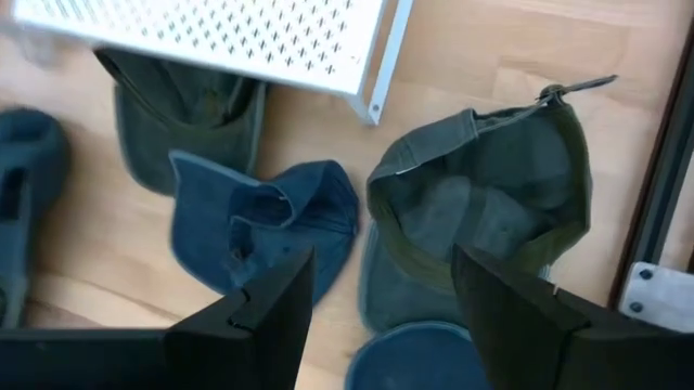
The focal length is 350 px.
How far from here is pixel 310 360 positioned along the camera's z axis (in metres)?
0.397

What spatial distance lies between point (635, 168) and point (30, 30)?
29.08 inches

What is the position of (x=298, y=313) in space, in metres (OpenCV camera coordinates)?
(-0.012, 0.028, 0.084)

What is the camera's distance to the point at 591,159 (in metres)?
0.341

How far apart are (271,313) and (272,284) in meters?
0.011

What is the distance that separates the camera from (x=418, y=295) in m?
0.359

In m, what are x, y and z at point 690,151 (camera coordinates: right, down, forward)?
(0.312, -0.042, 0.315)

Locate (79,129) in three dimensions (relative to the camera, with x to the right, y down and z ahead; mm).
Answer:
(-356, -90, 457)

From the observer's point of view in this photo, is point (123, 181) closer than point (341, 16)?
No

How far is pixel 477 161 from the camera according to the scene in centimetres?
33.2

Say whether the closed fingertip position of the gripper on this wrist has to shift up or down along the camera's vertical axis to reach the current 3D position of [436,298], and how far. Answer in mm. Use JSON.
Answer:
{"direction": "down", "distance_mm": 85}

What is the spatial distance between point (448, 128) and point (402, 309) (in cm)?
18.8

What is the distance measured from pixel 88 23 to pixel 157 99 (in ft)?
0.355

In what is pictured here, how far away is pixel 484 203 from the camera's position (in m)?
0.334

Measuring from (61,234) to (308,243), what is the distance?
0.349 meters

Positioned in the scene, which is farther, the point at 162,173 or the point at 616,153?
the point at 162,173

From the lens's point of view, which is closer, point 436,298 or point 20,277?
point 436,298

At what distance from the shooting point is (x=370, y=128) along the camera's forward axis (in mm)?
385

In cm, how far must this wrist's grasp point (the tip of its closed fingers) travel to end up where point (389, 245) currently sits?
24.8

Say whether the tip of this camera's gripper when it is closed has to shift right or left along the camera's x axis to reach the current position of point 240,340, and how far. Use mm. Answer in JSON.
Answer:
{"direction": "left", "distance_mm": 27}

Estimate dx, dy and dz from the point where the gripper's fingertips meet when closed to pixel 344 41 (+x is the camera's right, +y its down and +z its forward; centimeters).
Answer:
(-1.3, -13.1, 14.3)

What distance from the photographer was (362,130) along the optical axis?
1.267 feet

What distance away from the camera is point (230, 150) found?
1.302 ft

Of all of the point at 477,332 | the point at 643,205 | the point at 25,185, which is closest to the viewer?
the point at 477,332

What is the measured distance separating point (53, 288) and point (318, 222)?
385mm

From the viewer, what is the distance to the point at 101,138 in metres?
0.450

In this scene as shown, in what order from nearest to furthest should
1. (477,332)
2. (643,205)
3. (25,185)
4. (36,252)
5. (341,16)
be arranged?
1. (477,332)
2. (341,16)
3. (643,205)
4. (25,185)
5. (36,252)
